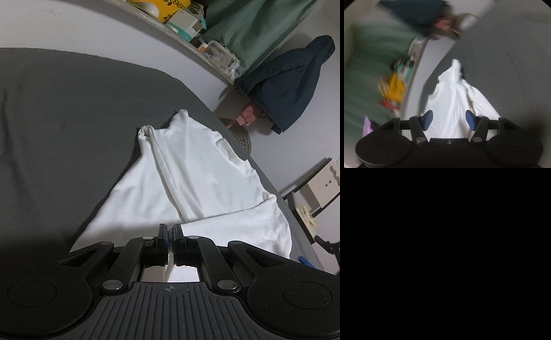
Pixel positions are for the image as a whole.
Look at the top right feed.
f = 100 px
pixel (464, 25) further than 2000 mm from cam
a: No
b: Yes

a

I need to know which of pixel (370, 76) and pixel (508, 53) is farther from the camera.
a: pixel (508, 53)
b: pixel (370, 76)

b

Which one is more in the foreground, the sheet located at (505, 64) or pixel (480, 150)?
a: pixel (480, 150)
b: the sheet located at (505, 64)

a

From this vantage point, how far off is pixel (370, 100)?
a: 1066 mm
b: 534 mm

a

